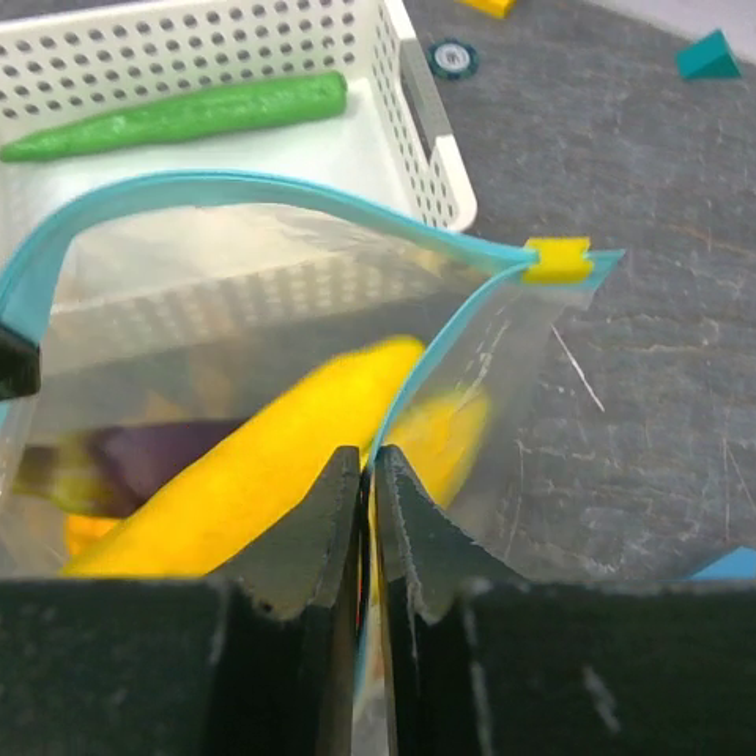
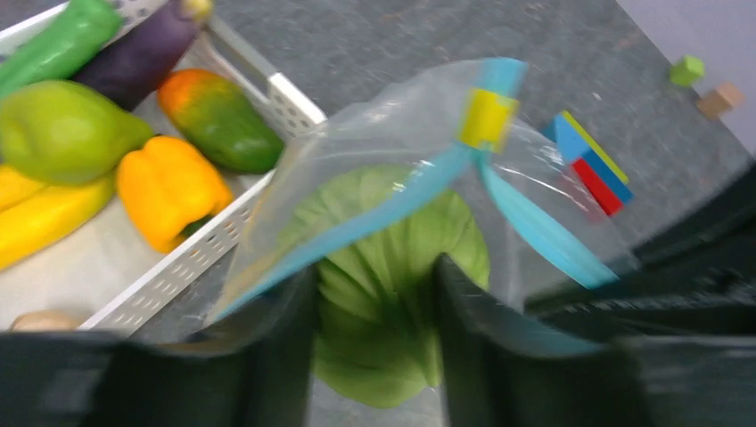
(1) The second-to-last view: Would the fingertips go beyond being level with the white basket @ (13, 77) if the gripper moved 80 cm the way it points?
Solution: Yes.
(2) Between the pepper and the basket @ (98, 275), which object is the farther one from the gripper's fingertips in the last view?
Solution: The basket.
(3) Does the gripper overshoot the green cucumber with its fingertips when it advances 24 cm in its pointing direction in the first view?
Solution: No.
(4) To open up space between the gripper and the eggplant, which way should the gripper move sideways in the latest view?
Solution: Right.
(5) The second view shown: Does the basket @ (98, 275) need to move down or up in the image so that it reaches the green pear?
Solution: Up.
